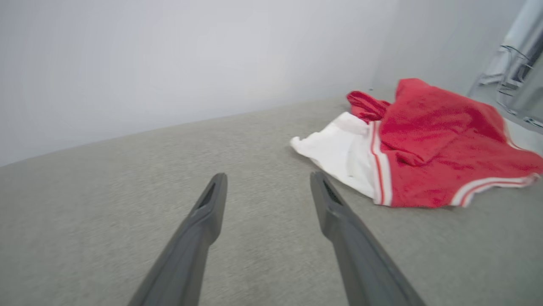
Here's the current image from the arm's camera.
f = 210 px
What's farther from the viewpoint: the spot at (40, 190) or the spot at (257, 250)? The spot at (40, 190)
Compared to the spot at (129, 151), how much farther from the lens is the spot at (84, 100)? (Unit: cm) 11.8 cm
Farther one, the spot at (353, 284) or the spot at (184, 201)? The spot at (184, 201)
